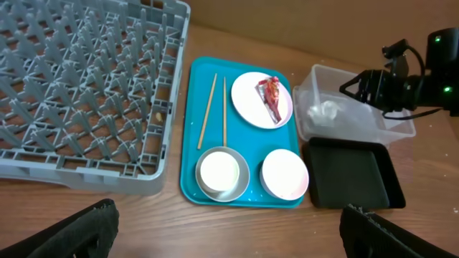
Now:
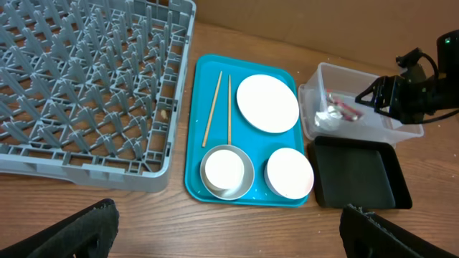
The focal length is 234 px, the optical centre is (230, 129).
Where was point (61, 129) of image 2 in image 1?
[54, 132]
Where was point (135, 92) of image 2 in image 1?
[130, 95]
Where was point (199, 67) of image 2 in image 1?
[194, 69]
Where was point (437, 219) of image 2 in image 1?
[429, 218]
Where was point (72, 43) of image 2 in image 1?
[66, 46]
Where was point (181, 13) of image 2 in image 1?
[175, 15]
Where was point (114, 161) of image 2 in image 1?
[109, 164]
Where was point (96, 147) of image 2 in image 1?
[90, 150]
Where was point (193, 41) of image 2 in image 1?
[187, 44]
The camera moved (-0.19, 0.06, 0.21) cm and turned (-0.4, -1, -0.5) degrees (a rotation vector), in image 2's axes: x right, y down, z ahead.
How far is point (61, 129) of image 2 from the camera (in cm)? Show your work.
Same point in image 1: (54, 132)
Lens distortion: small
Without the rotation = (54, 132) rotated by (0.4, 1, 0.5) degrees = (60, 129)
Disparity in x = 60 − 61 = -1 px, too small to triangulate
Estimated depth ≈ 47.5 cm
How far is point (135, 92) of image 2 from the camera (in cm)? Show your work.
Same point in image 1: (130, 95)
Lens distortion: small
Without the rotation = (130, 95) rotated by (0.4, 1, 0.5) degrees = (135, 93)
Disparity in y = 93 − 92 = 1 px, too small to triangulate
Estimated depth ≈ 55.3 cm
